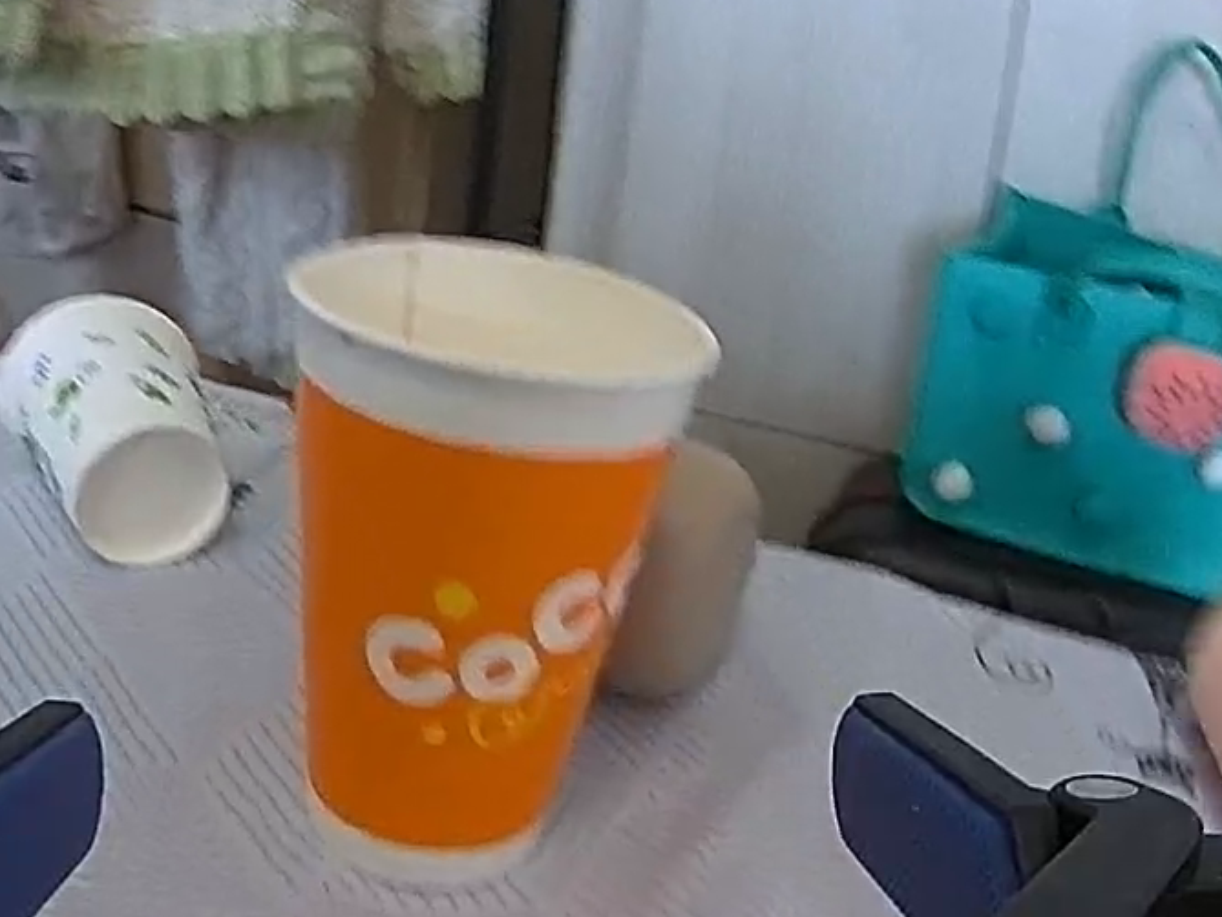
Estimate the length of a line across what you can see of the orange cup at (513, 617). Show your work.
Real size ~ 14.4 cm
Endpoints: (501, 245), (521, 849)
Apparent size = sqrt((521 - 501)**2 + (849 - 245)**2) = 604 px
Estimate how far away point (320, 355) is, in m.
0.272
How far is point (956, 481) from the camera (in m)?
0.896
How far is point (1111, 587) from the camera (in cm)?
85.7
